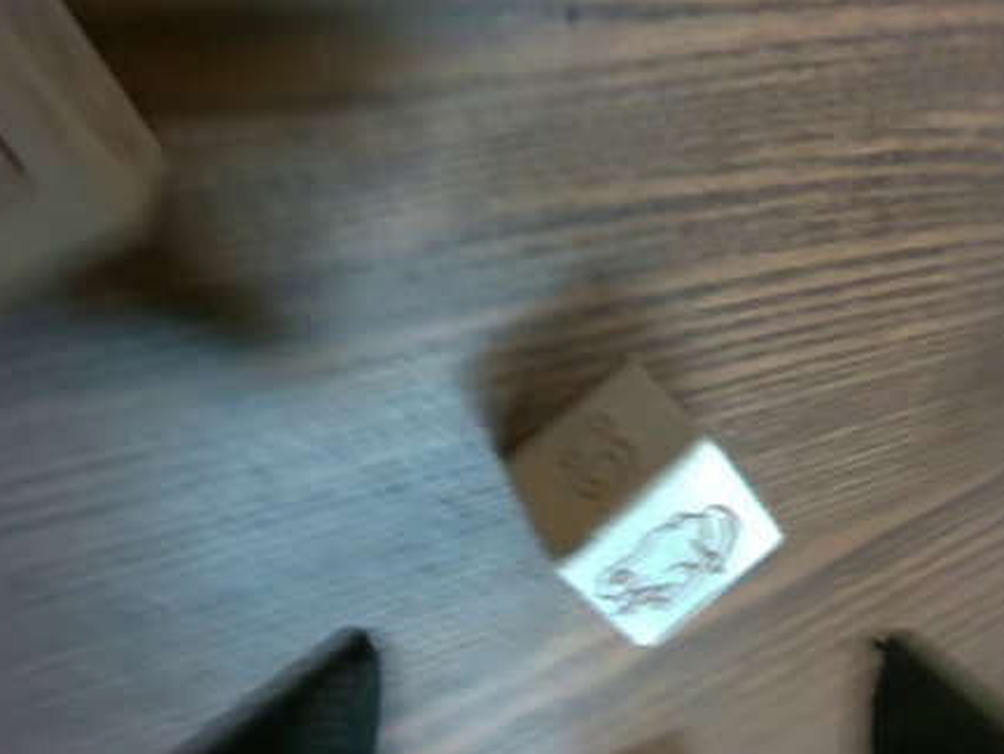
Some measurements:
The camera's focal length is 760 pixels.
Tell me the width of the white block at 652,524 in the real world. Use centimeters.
From the image, the width of the white block at 652,524 is estimated at 3.0 cm.

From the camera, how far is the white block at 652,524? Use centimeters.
Along the camera's viewing axis, the white block at 652,524 is 11.4 cm out.

